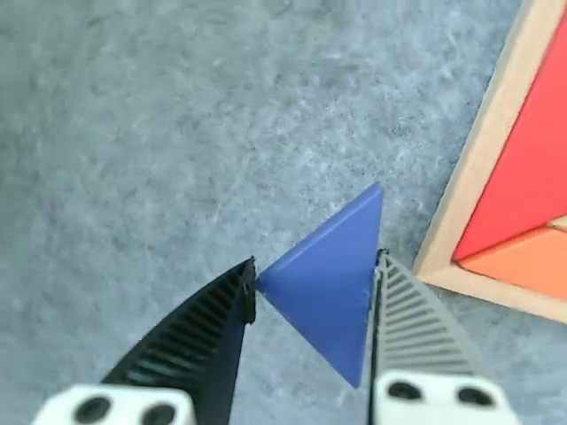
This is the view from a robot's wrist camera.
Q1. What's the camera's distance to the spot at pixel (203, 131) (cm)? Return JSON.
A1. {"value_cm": 15.9}

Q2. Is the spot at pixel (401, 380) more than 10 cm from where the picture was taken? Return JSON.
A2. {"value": false}

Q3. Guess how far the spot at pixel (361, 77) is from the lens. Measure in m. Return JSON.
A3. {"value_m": 0.146}

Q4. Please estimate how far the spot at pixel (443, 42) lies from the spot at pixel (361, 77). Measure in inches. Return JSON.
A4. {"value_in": 1.2}

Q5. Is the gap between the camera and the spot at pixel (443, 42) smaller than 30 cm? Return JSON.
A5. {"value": true}

